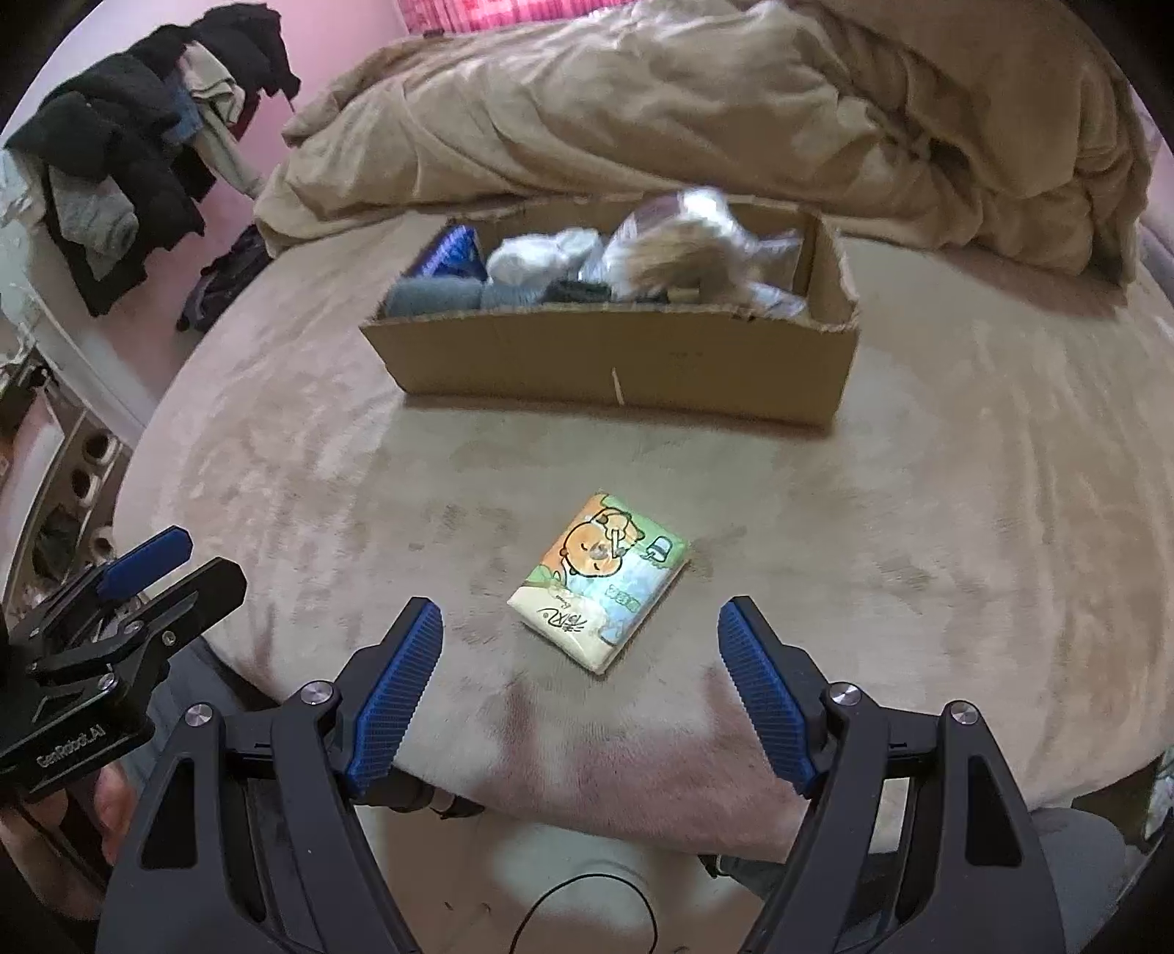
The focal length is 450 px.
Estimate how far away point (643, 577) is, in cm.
17.2
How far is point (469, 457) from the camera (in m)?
0.242
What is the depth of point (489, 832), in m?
0.531
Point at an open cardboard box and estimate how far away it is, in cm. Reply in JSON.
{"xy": [624, 352], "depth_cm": 19.9}
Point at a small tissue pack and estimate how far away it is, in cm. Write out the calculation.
Location: (600, 579)
Opposite edges: (551, 643), (647, 518)
Size in pixels = √((647 - 551)² + (643 - 518)²) = 158 px
Physical size ≈ 6.3 cm
Distance from the camera = focal length × physical size / size in pixels = 450 × 6.3 / 158 = 17.9 cm
